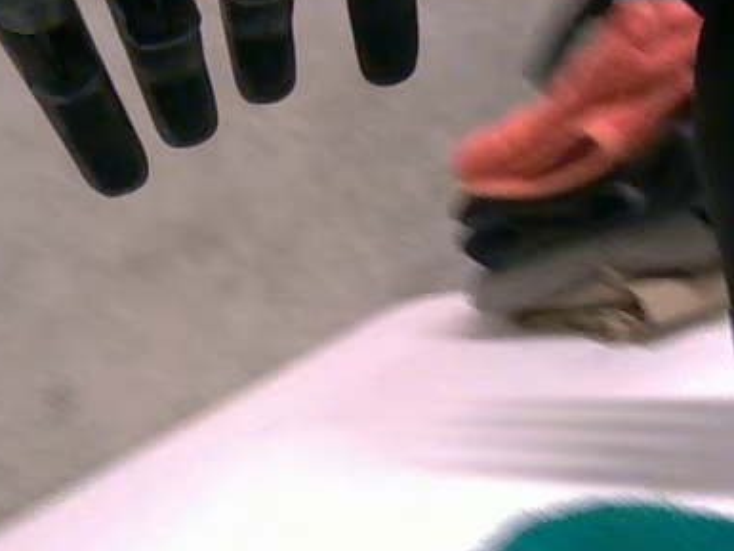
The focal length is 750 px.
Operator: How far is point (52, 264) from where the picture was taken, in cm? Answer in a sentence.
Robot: Looking through the camera, point (52, 264) is about 65.1 centimetres away.
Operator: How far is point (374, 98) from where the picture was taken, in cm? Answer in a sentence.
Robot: Looking through the camera, point (374, 98) is about 95.5 centimetres away.
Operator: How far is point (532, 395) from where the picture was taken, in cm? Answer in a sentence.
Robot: Looking through the camera, point (532, 395) is about 48.0 centimetres away.
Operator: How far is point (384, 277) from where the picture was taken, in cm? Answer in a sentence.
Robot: Looking through the camera, point (384, 277) is about 93.1 centimetres away.
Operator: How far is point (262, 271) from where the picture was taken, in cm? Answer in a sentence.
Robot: Looking through the camera, point (262, 271) is about 80.3 centimetres away.
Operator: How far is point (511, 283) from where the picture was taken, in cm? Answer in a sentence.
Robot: Looking through the camera, point (511, 283) is about 58.8 centimetres away.
